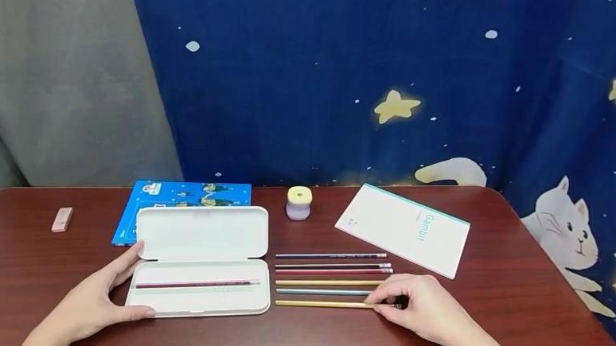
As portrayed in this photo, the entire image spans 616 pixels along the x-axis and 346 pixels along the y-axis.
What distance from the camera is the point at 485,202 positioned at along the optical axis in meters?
0.777

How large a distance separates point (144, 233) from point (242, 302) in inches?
7.36

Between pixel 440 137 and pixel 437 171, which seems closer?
pixel 440 137

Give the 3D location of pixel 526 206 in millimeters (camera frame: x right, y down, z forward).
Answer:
(401, 66, 734)

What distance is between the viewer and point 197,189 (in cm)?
69.9

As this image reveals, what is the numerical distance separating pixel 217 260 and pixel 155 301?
10.6cm

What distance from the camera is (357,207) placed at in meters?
0.716

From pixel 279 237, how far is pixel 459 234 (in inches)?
12.49

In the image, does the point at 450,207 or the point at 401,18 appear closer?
the point at 401,18

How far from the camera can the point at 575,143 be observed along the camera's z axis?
60.9 cm

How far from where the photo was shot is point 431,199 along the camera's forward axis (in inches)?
30.23

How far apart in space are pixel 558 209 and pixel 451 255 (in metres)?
0.195

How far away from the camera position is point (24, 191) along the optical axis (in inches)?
26.60

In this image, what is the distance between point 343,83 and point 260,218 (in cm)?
26.7

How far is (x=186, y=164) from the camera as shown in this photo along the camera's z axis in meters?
0.681

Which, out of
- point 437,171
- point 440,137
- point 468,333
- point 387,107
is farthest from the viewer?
point 437,171

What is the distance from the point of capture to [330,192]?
2.472 feet

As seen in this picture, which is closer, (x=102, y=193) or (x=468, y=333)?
(x=468, y=333)

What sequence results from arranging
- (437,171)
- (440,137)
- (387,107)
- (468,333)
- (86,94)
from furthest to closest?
(437,171) → (440,137) → (387,107) → (86,94) → (468,333)

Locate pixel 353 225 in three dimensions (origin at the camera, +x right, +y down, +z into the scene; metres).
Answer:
(0.078, 0.102, 0.680)

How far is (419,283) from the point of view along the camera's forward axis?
525 mm

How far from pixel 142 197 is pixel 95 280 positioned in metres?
0.226

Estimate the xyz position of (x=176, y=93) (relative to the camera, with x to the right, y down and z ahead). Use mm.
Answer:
(-204, -137, 563)
